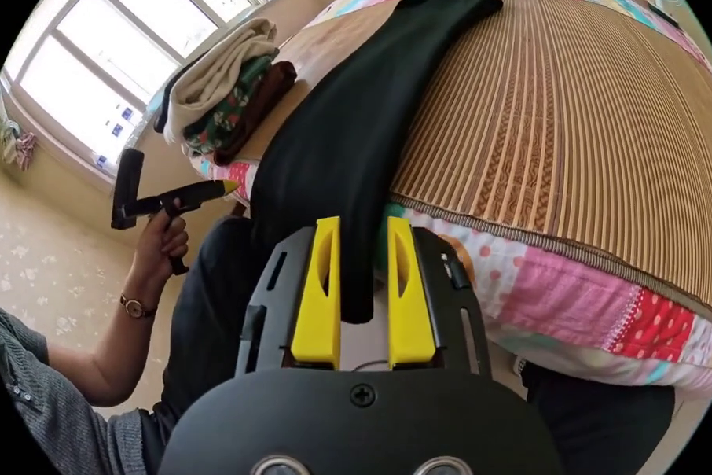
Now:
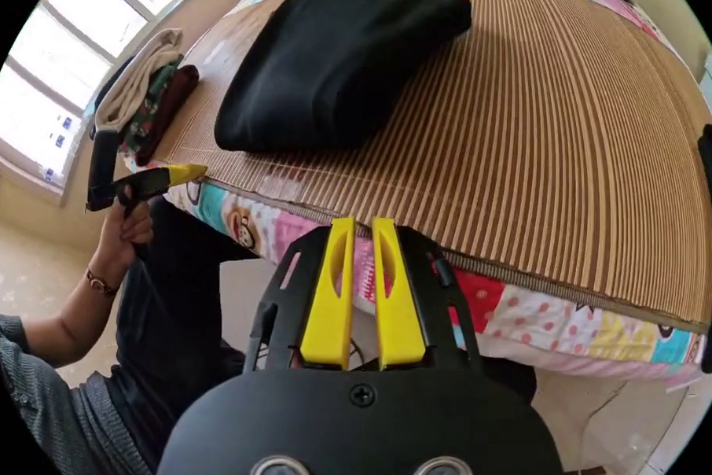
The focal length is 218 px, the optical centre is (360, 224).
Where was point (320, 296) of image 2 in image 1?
moved
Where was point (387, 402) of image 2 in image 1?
on the gripper
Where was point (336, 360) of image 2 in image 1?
on the gripper
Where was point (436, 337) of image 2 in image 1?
on the gripper
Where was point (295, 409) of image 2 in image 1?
on the gripper
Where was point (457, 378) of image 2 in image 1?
on the gripper
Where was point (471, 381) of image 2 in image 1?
on the gripper
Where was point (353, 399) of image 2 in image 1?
on the gripper
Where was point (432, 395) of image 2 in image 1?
on the gripper
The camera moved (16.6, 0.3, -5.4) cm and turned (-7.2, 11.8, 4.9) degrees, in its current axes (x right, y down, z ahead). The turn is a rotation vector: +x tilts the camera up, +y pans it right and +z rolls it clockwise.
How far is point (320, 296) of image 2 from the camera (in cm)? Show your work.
Match in image 1: it moved, so can't triangulate
Depth by eye ≈ 7.6 cm
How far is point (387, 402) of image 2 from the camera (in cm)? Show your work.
Match in image 1: it moves with the camera, so can't triangulate
Depth by eye ≈ 4.2 cm
